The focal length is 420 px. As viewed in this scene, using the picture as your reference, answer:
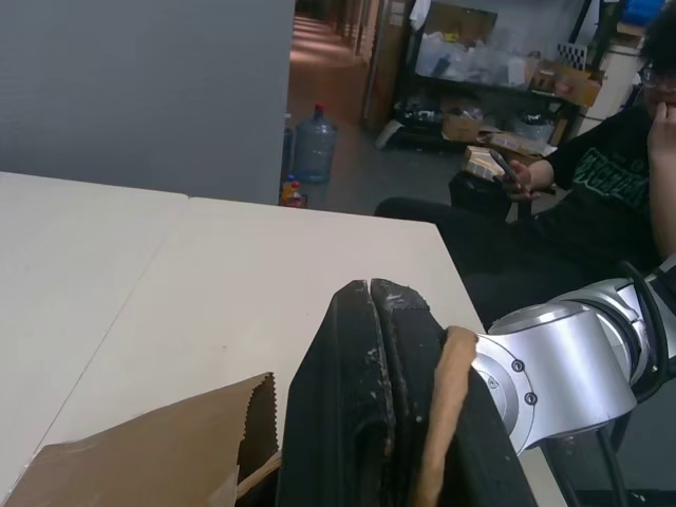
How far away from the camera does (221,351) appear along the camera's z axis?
15.27 inches

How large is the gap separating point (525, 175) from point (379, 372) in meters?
1.11

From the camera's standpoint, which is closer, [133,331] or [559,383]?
[559,383]

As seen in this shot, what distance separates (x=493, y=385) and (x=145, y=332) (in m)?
0.33

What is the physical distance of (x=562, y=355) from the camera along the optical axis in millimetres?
193

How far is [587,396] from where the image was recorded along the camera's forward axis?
0.618ft

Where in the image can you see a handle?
[442,424]

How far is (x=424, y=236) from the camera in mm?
630

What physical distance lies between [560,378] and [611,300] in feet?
0.27

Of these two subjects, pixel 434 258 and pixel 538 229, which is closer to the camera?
pixel 434 258

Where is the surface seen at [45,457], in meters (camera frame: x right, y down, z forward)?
(-0.198, 0.134, 0.277)

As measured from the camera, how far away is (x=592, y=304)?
23.8 cm

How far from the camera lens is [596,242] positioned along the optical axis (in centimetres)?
94.3

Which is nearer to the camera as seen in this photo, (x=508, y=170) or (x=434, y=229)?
(x=434, y=229)

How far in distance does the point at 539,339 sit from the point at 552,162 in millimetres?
1025

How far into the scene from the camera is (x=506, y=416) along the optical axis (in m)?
0.18

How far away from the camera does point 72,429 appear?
30.5 centimetres

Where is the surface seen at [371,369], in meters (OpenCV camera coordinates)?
(0.005, 0.017, 0.062)
